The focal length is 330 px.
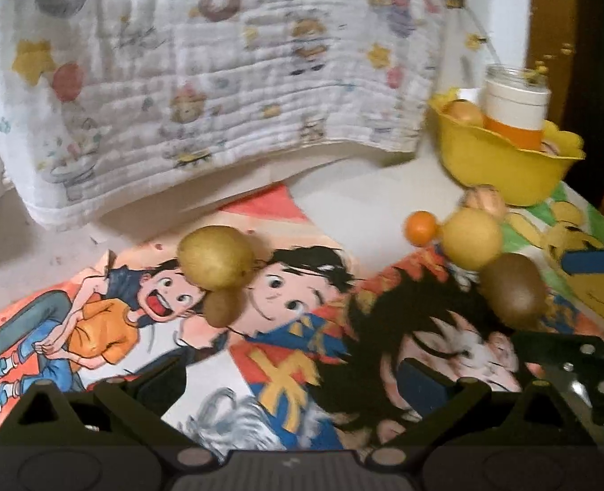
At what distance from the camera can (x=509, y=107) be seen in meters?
0.300

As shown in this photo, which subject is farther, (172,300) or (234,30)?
(172,300)

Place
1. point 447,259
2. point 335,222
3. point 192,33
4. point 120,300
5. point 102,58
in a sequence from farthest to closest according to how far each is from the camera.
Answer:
point 335,222 > point 447,259 > point 120,300 > point 192,33 > point 102,58

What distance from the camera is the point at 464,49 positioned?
0.382m

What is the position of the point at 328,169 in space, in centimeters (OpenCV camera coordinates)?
(3.2, -9.2, 39.2)

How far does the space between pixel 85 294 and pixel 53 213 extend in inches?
4.84

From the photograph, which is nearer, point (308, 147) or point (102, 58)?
point (102, 58)

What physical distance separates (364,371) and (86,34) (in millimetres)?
303

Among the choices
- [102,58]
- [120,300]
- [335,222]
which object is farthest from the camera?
[335,222]

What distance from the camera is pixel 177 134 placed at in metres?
0.244

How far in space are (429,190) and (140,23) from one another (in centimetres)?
35.8

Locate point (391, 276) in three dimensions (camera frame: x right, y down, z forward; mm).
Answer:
(77, 26, 277)

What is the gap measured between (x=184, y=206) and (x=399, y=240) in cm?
21.3

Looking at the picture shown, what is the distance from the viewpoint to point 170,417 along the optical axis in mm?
187

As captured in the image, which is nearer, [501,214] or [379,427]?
[379,427]

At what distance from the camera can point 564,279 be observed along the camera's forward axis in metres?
0.268

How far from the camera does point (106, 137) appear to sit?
0.635ft

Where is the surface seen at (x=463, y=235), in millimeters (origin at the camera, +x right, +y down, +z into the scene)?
(139, -11, 261)

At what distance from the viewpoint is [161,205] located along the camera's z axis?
0.946 ft

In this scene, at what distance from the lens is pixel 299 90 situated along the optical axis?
28.9cm

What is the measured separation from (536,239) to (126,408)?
0.409 metres

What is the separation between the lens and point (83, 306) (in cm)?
26.0

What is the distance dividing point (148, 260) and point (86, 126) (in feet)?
0.524
